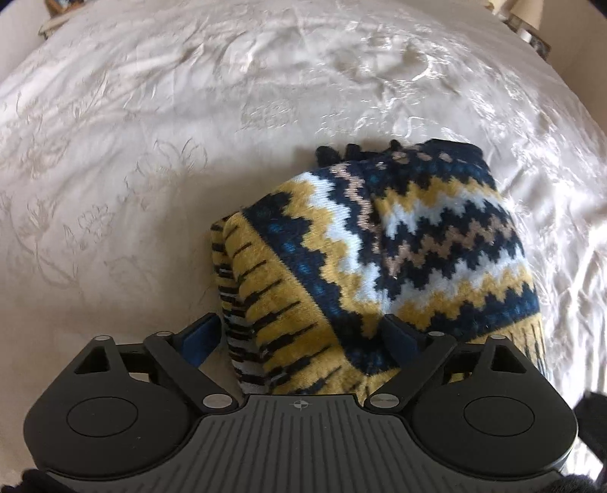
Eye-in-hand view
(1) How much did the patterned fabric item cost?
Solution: Can't tell from the photo.
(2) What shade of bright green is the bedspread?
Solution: It isn't green; it's cream.
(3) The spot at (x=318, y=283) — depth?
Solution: 13.3 centimetres
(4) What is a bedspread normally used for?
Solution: It is used to cover a bed.
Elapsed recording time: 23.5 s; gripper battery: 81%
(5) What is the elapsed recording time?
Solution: The elapsed recording time is 23.5 s.
